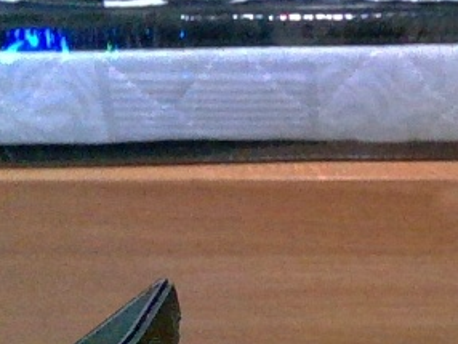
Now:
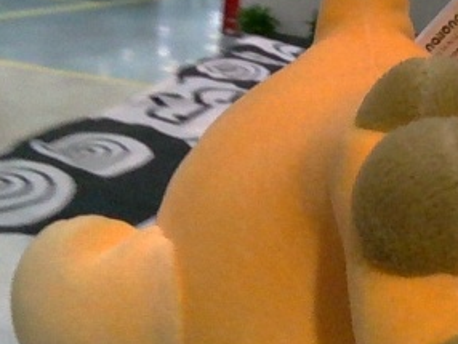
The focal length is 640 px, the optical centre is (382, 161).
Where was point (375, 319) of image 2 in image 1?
moved
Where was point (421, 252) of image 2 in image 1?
moved
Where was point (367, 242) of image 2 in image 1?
moved
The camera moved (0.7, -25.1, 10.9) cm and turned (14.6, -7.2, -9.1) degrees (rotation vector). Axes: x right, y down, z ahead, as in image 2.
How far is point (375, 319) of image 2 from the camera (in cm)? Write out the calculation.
In image 1: it moved, so can't triangulate
Estimated depth ≈ 6.8 cm
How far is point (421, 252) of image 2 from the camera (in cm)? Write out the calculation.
In image 1: it moved, so can't triangulate
Estimated depth ≈ 6.6 cm
